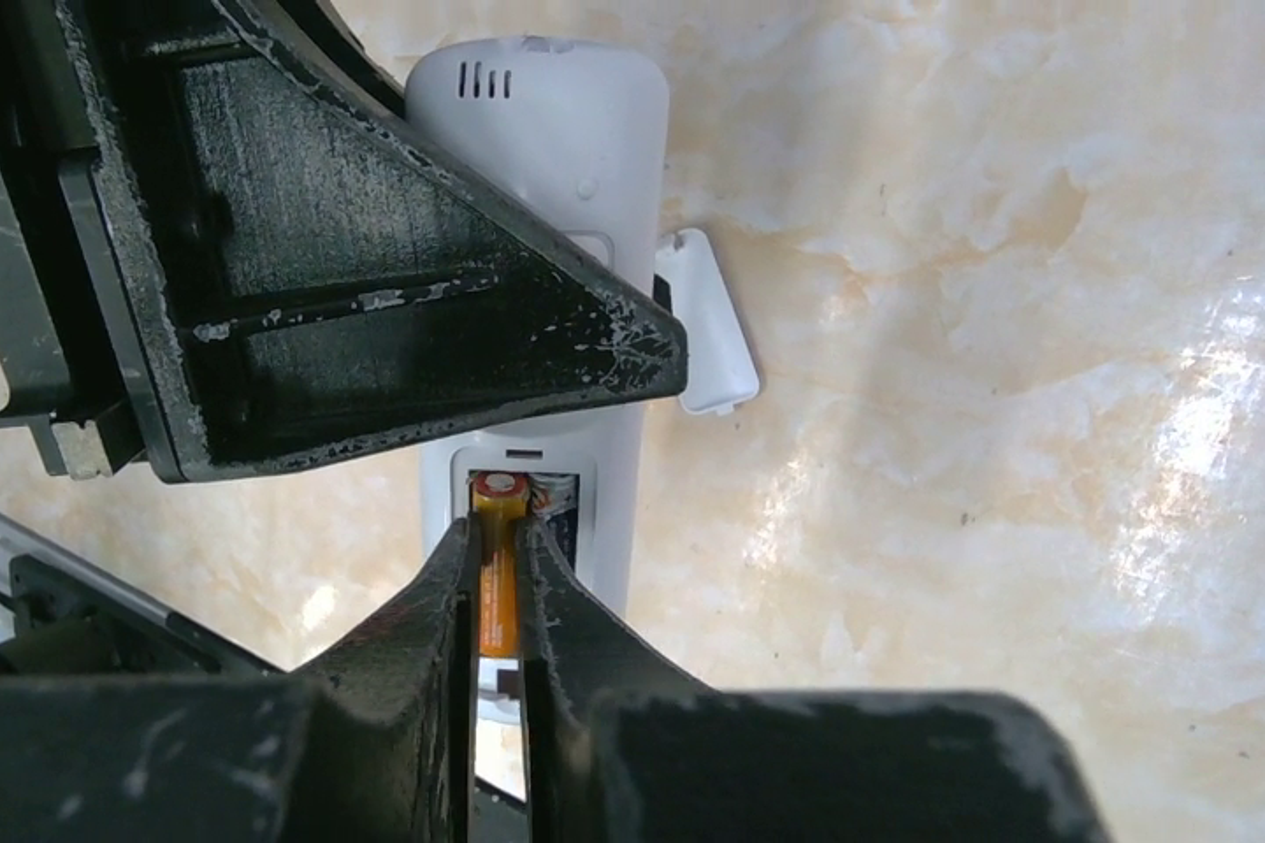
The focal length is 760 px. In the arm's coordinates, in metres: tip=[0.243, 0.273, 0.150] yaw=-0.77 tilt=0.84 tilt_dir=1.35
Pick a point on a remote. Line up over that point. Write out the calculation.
Remote: pixel (549, 132)
Spot straight below the gripper: (701, 424)
Offset right in the picture ≈ 0.015 m (measured in the arm's xy plane; from this camera angle, the point appears left of the landing spot)
Offset up in the picture ≈ 0.072 m
Picture right, in the arm's axes = (cos(yaw), sin(yaw)) = (cos(-0.77), sin(-0.77)) = (0.718, -0.696)
Picture up, in the arm's axes = (-sin(yaw), cos(yaw)) = (0.696, 0.718)
Move = offset right · picture right + offset up · picture up = 0.015 · (0.718, -0.696) + 0.072 · (0.696, 0.718) = (0.061, 0.041) m
New position = tip + move = (0.243, 0.273) + (0.061, 0.041) = (0.304, 0.314) m
Distance to move = √(0.061² + 0.041²) = 0.073 m
Lined up before moving (within 0.02 m)? 0.073 ≥ 0.02, so no
